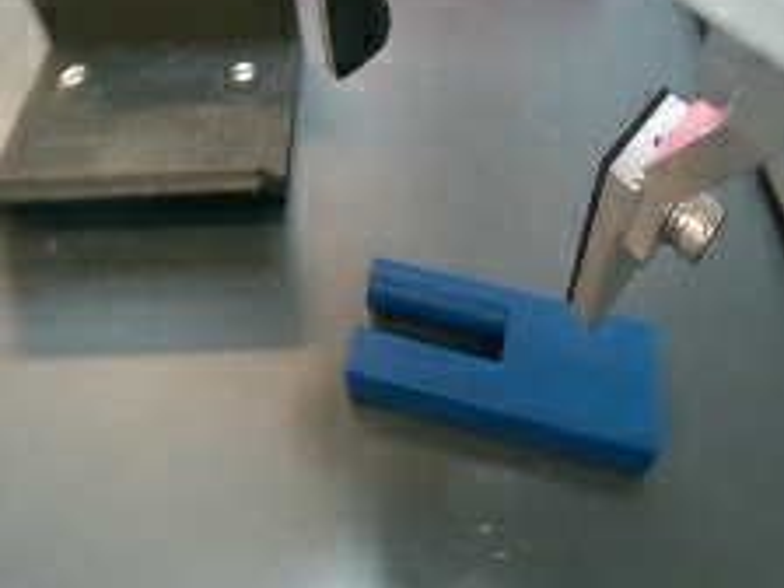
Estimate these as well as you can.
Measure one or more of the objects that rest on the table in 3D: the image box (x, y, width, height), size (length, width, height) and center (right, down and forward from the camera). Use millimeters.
- blue plastic block: [346, 259, 316, 213], [99, 37, 15], [38, 16, 185] mm

